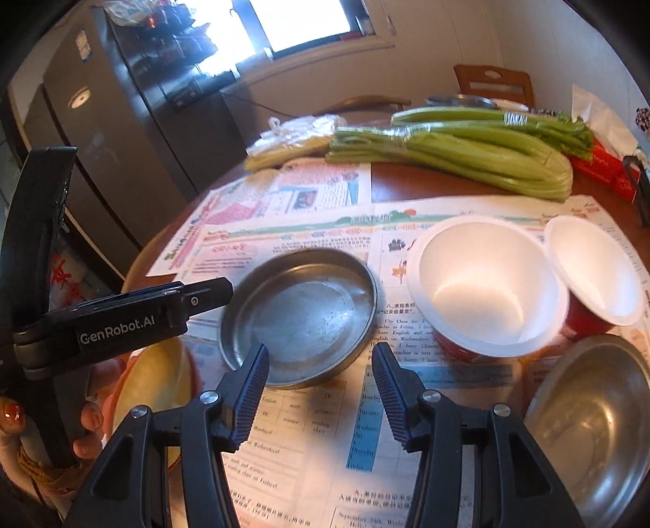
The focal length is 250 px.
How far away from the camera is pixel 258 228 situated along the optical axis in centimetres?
32.4

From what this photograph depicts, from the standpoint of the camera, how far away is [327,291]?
0.727ft

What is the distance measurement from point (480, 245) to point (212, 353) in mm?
246

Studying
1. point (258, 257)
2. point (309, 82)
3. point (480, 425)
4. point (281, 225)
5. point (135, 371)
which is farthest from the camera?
point (309, 82)

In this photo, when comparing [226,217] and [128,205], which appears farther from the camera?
[128,205]

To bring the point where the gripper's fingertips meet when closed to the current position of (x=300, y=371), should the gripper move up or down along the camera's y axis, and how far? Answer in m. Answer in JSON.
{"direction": "down", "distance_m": 0.028}

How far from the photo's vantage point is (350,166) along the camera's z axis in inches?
14.95

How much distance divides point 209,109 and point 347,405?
1.280 m

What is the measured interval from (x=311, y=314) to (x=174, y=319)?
12.8 centimetres

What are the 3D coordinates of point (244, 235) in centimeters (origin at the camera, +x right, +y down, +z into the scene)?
(-10.6, -6.6, 32.4)

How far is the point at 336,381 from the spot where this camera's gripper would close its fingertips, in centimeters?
4.9

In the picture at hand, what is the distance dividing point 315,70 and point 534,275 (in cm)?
131.2

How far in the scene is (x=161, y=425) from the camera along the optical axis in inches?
2.41

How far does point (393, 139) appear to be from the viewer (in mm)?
310

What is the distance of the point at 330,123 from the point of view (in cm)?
45.6

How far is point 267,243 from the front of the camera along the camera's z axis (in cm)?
29.7

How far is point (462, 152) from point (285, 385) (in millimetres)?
324

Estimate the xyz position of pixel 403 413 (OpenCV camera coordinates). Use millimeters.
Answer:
(26, 41, 70)

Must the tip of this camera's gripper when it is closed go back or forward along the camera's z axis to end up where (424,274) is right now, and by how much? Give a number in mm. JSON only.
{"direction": "forward", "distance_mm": 19}

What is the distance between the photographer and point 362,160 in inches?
14.62

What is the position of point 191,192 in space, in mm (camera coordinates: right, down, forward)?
(-498, -348, 807)

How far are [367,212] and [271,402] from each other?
223 mm

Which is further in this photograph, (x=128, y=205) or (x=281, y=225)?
(x=128, y=205)

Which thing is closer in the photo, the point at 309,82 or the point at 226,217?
the point at 226,217

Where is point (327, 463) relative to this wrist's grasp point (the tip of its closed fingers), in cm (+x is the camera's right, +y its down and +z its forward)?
(0.2, 7.7, 0.0)

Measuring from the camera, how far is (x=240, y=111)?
1056 millimetres

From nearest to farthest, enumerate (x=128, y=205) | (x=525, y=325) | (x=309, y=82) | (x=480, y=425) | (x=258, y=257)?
1. (x=480, y=425)
2. (x=525, y=325)
3. (x=258, y=257)
4. (x=128, y=205)
5. (x=309, y=82)
